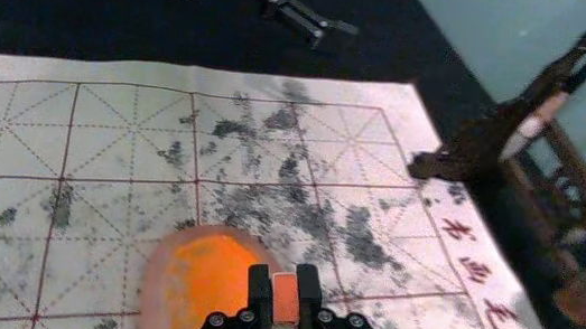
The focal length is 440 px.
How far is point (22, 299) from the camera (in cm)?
26.0
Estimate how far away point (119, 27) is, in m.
0.45
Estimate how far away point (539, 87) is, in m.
0.32
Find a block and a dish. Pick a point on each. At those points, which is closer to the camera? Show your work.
Block: at (286, 289), depth ~ 15.9 cm
Dish: at (158, 308), depth ~ 26.4 cm
Depths: 15.9 < 26.4
Answer: block
